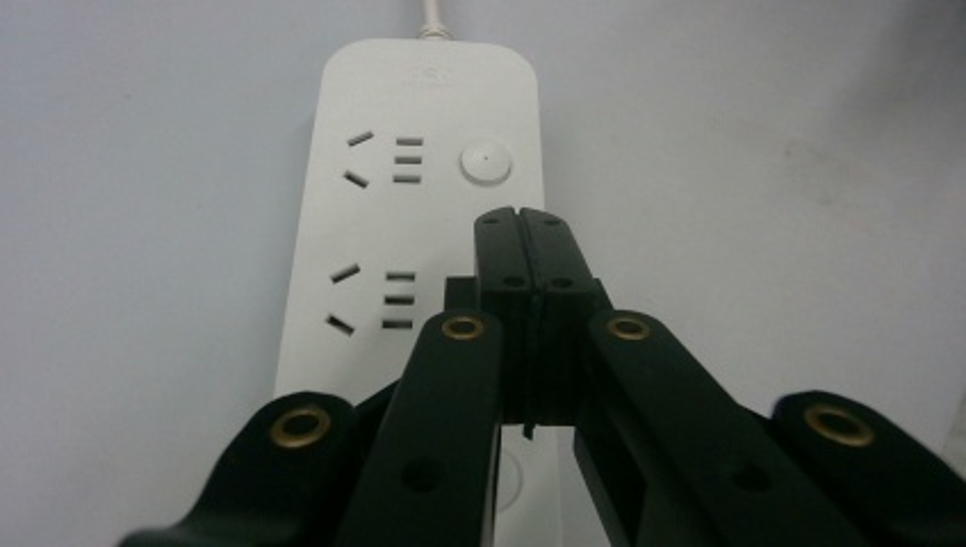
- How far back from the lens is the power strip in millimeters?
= 143
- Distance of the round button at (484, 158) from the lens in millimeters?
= 143
